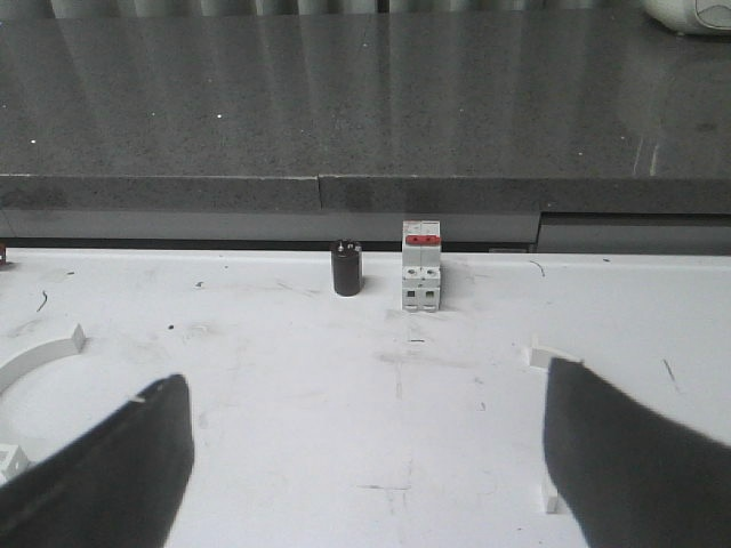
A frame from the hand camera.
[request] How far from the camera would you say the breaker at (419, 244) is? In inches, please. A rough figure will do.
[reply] 20 in
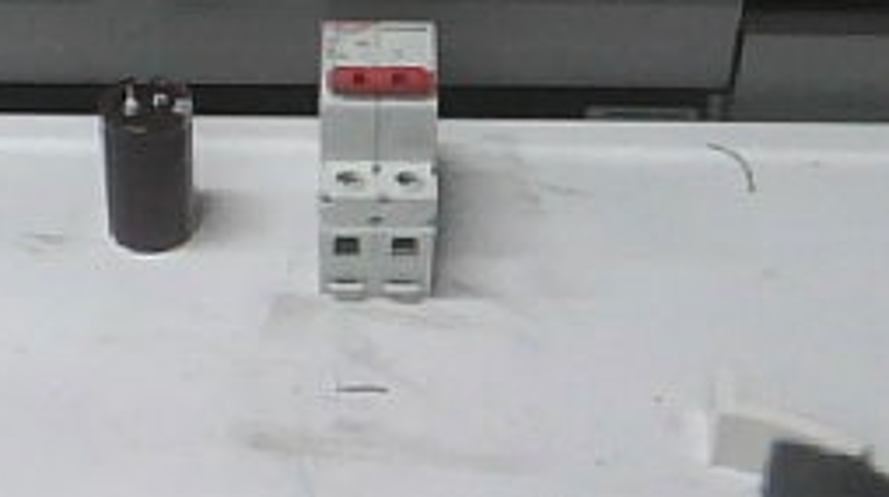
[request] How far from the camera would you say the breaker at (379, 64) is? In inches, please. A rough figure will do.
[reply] 21 in
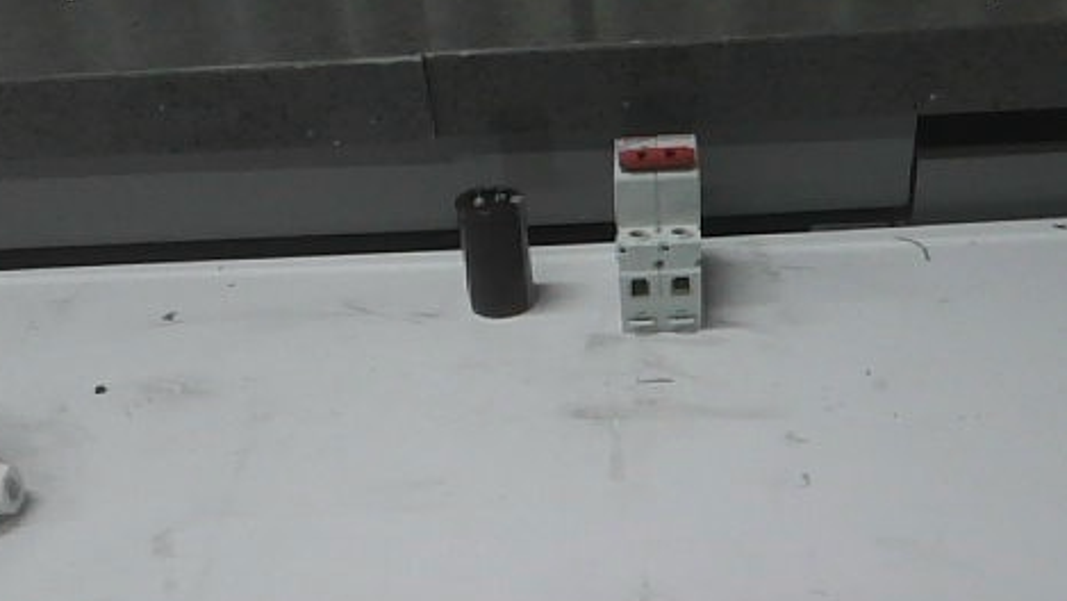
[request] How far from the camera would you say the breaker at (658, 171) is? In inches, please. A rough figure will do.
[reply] 18 in
